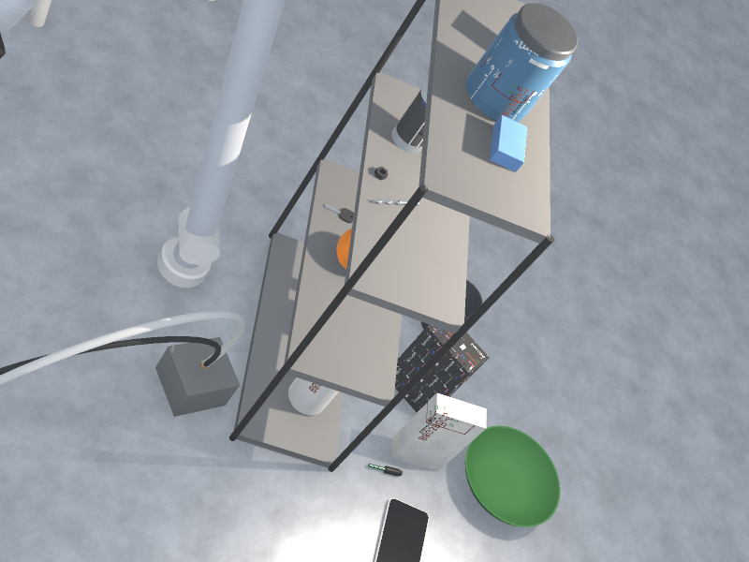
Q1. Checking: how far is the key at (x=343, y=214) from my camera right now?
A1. 182cm

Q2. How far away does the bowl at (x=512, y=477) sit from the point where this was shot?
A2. 197cm

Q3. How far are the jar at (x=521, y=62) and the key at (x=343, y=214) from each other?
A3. 54cm

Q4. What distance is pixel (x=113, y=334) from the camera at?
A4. 147cm

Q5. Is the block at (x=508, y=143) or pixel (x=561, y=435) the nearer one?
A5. the block at (x=508, y=143)

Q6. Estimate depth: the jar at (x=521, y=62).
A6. 135cm

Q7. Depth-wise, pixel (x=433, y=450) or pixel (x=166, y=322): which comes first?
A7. pixel (x=166, y=322)

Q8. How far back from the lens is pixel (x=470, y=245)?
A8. 224cm

